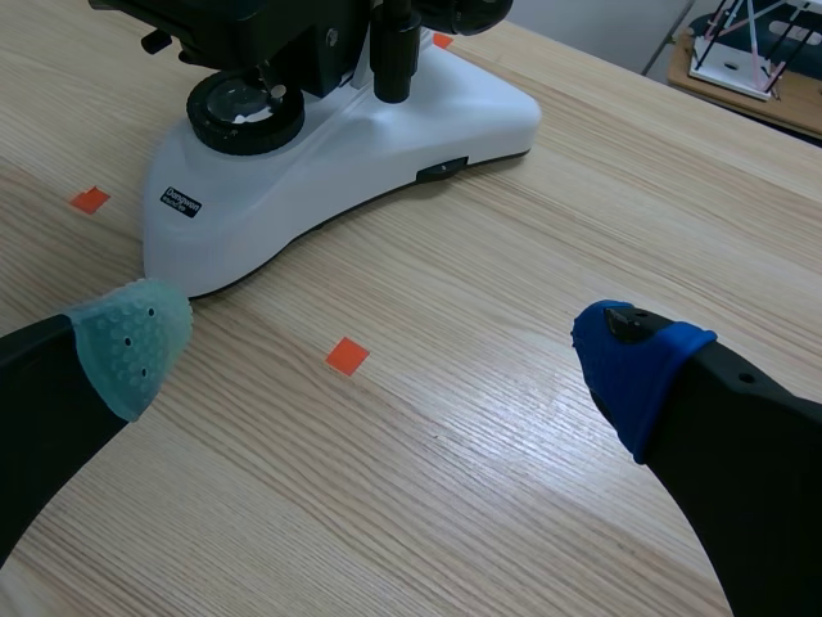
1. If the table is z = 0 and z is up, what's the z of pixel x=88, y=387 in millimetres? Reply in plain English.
Its height is 193 millimetres.
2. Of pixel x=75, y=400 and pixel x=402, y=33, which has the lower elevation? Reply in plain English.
Pixel x=402, y=33 is lower.
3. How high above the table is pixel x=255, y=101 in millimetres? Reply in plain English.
It's 89 millimetres up.
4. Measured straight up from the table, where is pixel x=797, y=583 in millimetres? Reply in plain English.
It's 213 millimetres up.
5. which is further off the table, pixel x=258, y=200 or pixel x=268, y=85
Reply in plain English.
It's pixel x=268, y=85.
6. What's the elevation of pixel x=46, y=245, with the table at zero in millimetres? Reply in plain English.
Its height is 0 millimetres.
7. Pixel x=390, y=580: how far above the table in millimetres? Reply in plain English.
It's 0 millimetres up.
